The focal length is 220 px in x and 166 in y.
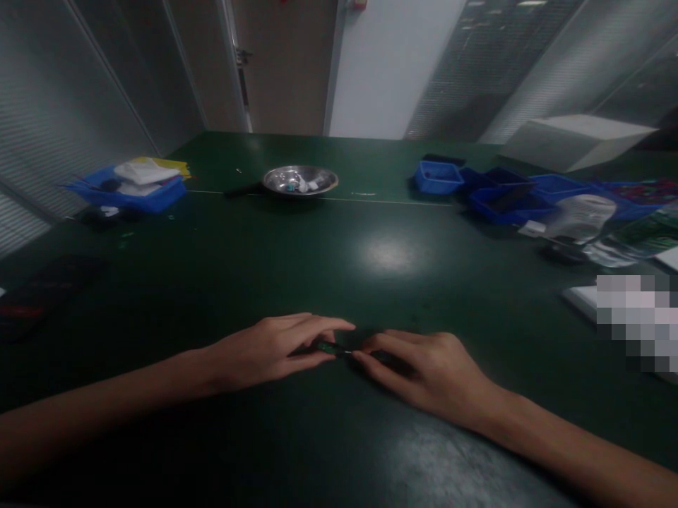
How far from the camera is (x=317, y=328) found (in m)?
0.23

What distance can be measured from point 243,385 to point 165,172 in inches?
22.57

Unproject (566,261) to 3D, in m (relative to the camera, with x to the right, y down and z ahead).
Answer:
(0.415, 0.015, 0.484)

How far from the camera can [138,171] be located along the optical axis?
0.42m

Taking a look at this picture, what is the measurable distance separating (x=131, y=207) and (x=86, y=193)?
0.347 ft

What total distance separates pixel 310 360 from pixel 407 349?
0.342ft

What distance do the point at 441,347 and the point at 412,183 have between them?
0.61m

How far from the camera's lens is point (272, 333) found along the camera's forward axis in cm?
21.7

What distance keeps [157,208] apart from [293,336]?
1.635ft

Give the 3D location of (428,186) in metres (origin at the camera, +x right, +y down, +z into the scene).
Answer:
(0.235, -0.243, 0.623)

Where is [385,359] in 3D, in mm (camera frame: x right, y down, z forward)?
(48, 153, 260)

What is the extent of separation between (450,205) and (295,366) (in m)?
0.60

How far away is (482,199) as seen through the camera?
56.7cm

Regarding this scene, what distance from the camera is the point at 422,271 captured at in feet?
1.51

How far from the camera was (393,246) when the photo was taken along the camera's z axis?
0.51 m

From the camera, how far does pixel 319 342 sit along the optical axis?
27.6 cm

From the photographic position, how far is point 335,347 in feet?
0.90

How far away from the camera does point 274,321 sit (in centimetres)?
24.0
